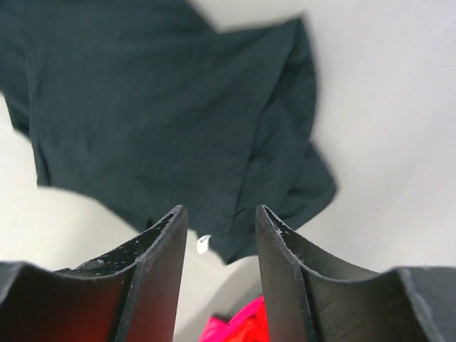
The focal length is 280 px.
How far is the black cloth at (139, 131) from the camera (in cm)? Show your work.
True size ~ 28.3 cm
Opposite edges: (20, 131), (310, 131)
Apparent size = 310 - 20 = 290 px
Distance from the camera = focal length * true size / apparent size = 280 * 28.3 / 290 = 27.3 cm
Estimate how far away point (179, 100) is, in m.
0.26
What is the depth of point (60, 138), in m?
0.27
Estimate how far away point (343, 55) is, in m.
0.26
